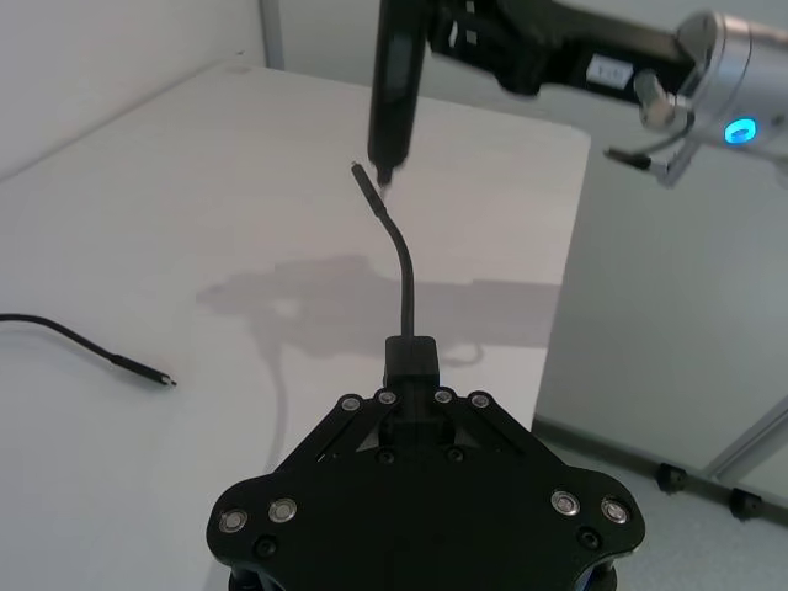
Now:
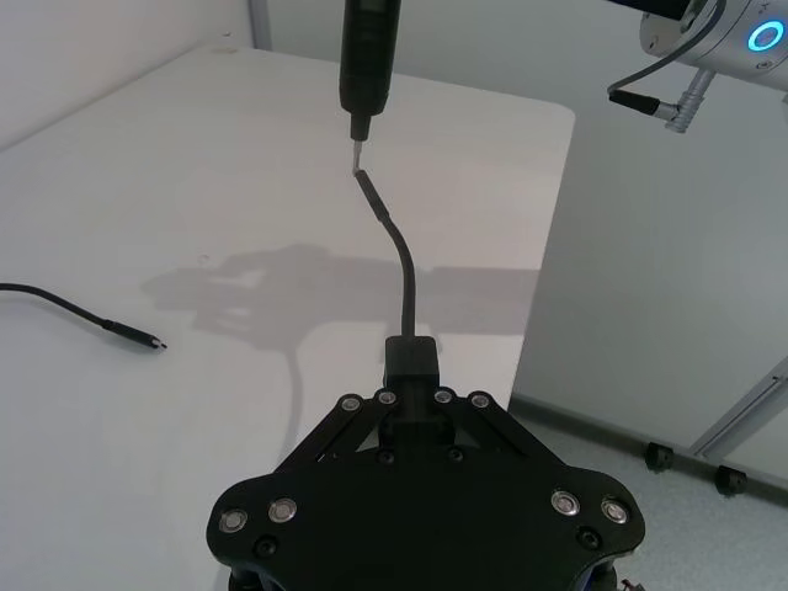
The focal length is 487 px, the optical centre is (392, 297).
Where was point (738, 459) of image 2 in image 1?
[753, 483]
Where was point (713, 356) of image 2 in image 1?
[728, 378]
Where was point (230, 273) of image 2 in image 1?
[241, 304]
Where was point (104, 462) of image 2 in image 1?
[110, 507]
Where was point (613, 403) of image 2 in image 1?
[625, 423]
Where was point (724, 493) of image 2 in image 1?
[739, 517]
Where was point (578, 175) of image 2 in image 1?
[590, 195]
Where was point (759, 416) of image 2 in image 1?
[775, 440]
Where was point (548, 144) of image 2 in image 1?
[562, 167]
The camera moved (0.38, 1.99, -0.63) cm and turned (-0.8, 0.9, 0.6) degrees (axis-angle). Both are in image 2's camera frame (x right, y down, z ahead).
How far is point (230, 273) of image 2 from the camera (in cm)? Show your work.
Match in image 1: (241, 304)
Lens distortion: small
With the camera's turn undone = (241, 304) rotated by (0.8, -0.9, -0.6) degrees = (233, 299)
Disparity in y = 299 - 273 = 26 px
Pixels from centre = 299 - 297 = 2 px
Depth = (focal length * move down - pixels from centre * move ahead) / disparity = (487 * 1.99 - 2 * (-0.63)) / 26 = (969.13 - (-1.26)) / 26 = 970.39 / 26 = 37.3 cm
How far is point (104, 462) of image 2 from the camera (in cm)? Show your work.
Match in image 1: (110, 507)
Lens distortion: small
With the camera's turn undone = (110, 507) rotated by (0.8, -0.9, -0.6) degrees = (104, 504)
Disparity in y = 504 - 462 = 42 px
Pixels from centre = 504 - 297 = 207 px
Depth = (focal length * move down - pixels from centre * move ahead) / disparity = (487 * 1.99 - 207 * (-0.63)) / 42 = (969.13 - (-130.41)) / 42 = 1099.54 / 42 = 26.2 cm
